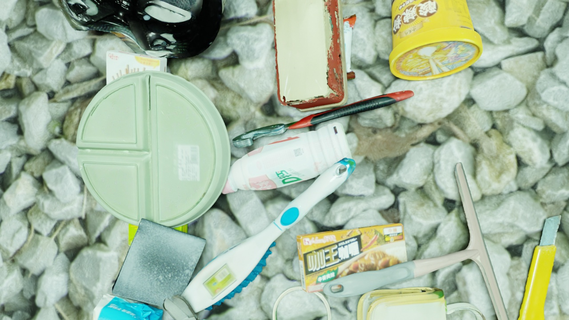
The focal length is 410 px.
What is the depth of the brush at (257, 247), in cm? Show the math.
Opposite edges: (186, 299), (355, 167)
Real size across the line of sight ~ 29.7 cm
Size in pixels = sqrt((355 - 186)**2 + (299 - 167)**2) = 214 px
Depth = focal length * real size / size in pixels = 410 * 29.7 / 214 = 56.9 cm
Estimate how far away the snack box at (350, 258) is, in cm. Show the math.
Opposite edges: (299, 264), (406, 251)
Real size across the line of sight ~ 15.0 cm
Size in pixels = sqrt((406 - 299)**2 + (264 - 251)**2) = 108 px
Depth = focal length * real size / size in pixels = 410 * 15.0 / 108 = 56.9 cm
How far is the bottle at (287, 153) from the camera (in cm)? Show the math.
Opposite edges: (222, 189), (349, 147)
Real size across the line of sight ~ 19.5 cm
Size in pixels = sqrt((349 - 222)**2 + (189 - 147)**2) = 134 px
Depth = focal length * real size / size in pixels = 410 * 19.5 / 134 = 59.7 cm
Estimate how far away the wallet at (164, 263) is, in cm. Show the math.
Opposite edges: (174, 229), (144, 303)
Real size across the line of sight ~ 11.4 cm
Size in pixels = sqrt((174 - 144)**2 + (303 - 229)**2) = 80 px
Depth = focal length * real size / size in pixels = 410 * 11.4 / 80 = 58.4 cm
